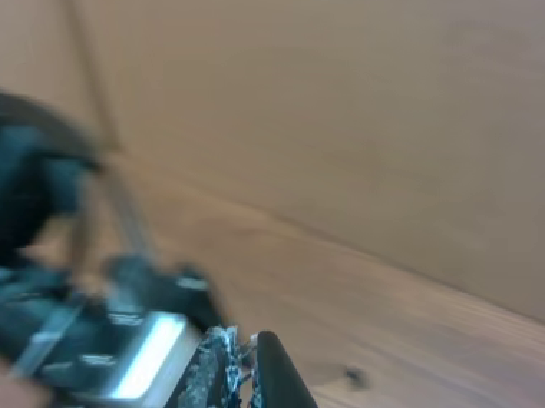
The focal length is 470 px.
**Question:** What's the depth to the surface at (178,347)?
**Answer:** approximately 202mm

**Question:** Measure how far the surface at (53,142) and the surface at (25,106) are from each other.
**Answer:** approximately 29mm

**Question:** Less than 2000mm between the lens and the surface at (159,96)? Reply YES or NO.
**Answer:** YES

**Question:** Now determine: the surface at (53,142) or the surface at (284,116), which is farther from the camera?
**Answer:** the surface at (284,116)

